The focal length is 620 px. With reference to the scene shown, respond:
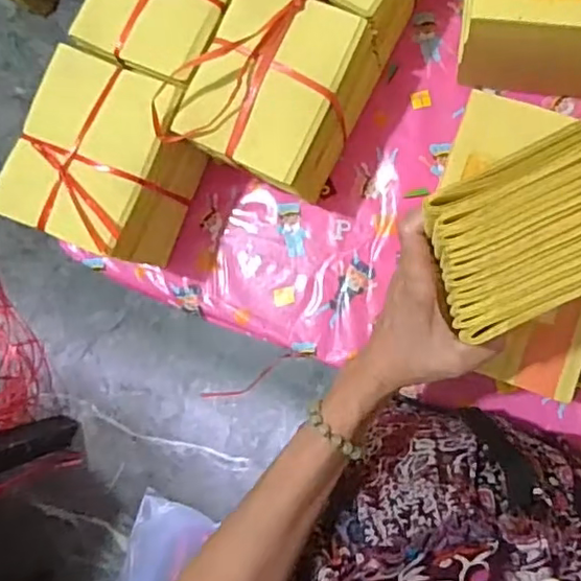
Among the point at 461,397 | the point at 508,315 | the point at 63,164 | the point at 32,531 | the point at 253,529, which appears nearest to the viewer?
the point at 508,315

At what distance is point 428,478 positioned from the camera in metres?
0.46

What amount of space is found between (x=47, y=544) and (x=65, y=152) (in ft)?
3.82

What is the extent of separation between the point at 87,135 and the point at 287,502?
355 millimetres

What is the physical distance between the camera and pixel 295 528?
428mm

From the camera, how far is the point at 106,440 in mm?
1512

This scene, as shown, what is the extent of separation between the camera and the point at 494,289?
1.181ft

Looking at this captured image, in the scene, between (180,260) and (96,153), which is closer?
(96,153)

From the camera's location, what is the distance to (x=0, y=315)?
5.017 feet

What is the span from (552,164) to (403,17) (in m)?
0.35

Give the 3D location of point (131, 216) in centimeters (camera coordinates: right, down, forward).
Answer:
(-13.7, -6.6, 56.6)

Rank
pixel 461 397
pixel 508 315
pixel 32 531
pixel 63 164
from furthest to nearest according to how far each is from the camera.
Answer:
pixel 32 531 → pixel 461 397 → pixel 63 164 → pixel 508 315

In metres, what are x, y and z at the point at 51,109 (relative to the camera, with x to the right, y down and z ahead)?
(-0.208, -0.162, 0.572)

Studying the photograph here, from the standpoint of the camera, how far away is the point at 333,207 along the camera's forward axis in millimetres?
664

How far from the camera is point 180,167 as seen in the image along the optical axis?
2.059ft

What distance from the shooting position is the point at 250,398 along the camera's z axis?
4.757ft

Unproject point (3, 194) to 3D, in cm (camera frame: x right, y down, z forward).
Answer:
(-24.5, -8.5, 57.3)

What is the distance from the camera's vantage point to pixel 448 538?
33.6cm

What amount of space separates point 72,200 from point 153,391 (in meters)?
0.99

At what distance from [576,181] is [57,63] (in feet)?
1.49

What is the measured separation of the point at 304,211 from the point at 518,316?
0.35m

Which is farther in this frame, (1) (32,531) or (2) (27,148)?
(1) (32,531)
